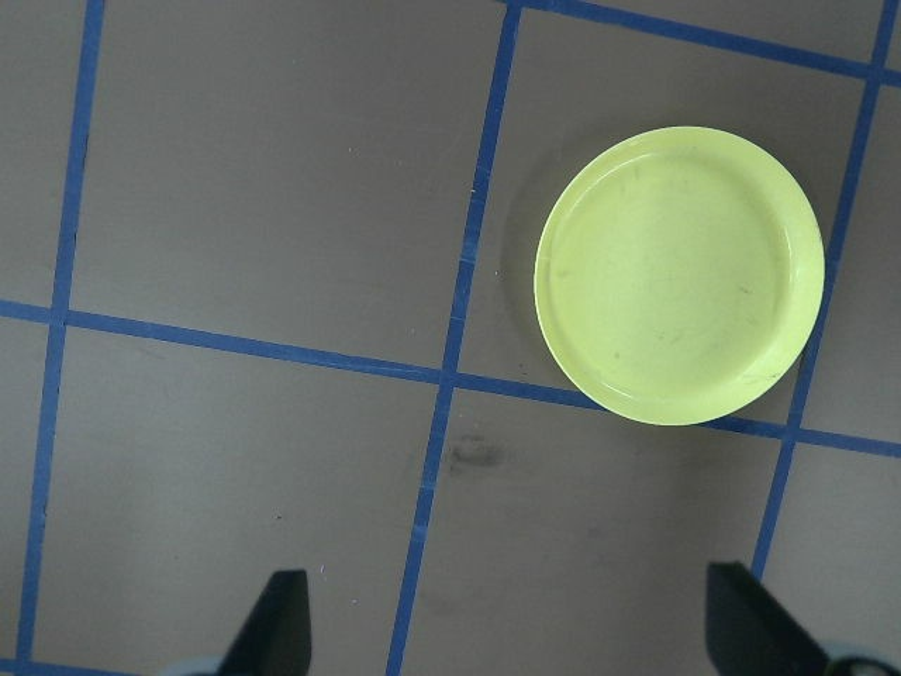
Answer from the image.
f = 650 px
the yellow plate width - 0.18 metres
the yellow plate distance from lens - 0.42 metres
